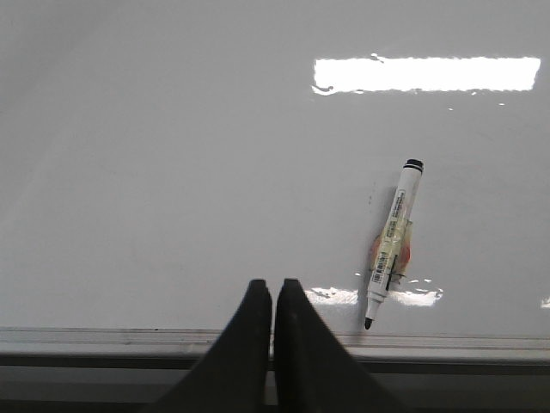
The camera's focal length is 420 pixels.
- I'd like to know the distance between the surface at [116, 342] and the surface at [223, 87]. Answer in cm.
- I get 23 cm.
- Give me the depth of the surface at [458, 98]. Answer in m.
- Estimated at 0.39 m.
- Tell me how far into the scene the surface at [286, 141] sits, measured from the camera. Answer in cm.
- I'd estimate 38 cm.
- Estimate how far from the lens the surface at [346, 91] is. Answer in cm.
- Somewhere near 39 cm.
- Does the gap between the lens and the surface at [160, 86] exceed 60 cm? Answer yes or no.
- no
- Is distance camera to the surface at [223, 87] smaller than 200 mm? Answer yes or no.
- no
